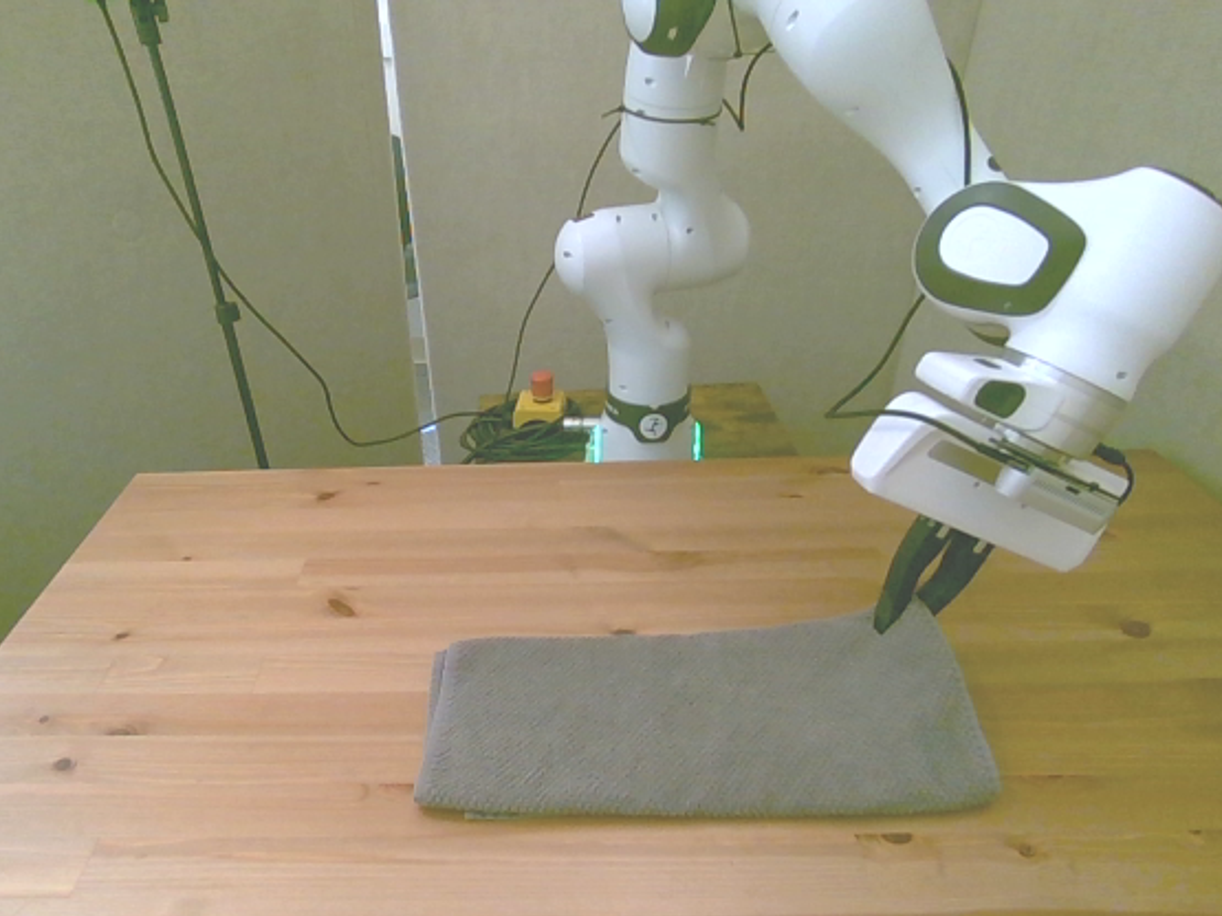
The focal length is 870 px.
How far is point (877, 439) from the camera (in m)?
0.609
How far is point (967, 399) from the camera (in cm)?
57.0
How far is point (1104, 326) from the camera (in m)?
0.555
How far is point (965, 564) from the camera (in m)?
0.648
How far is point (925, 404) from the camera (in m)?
0.586
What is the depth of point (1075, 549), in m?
0.643
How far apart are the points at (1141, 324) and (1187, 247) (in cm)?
4.9
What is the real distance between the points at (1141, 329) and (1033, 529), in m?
0.153
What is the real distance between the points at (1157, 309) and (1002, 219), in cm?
10.9
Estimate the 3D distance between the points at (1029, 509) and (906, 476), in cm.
10.3
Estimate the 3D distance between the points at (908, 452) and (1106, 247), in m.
0.171
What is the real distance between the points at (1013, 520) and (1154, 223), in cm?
20.7
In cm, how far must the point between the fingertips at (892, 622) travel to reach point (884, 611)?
1.7
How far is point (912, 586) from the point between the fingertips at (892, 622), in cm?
3.9
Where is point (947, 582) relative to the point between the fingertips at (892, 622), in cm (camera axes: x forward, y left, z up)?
-2.5, -3.1, 3.2
